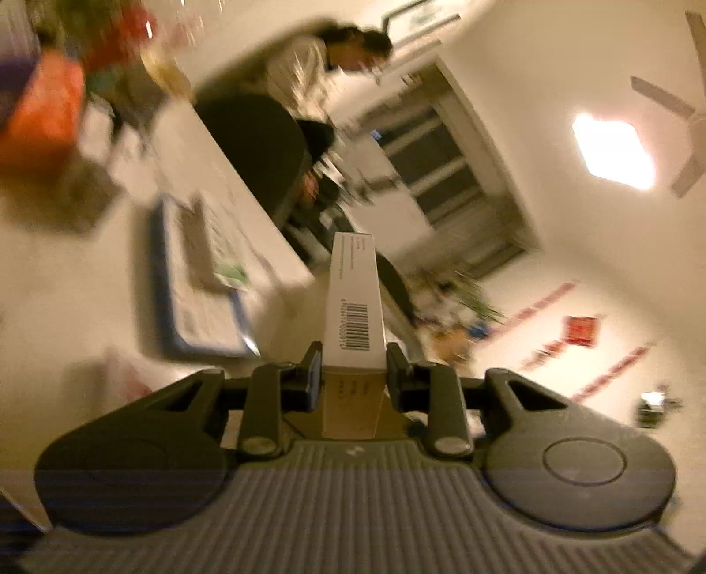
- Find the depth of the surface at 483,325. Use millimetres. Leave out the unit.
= 3559
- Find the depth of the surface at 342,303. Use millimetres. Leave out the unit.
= 160
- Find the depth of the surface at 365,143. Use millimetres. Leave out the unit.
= 4448
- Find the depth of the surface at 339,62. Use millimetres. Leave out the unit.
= 1100
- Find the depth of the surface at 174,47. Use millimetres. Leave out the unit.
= 344
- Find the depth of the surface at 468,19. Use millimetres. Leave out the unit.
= 1882
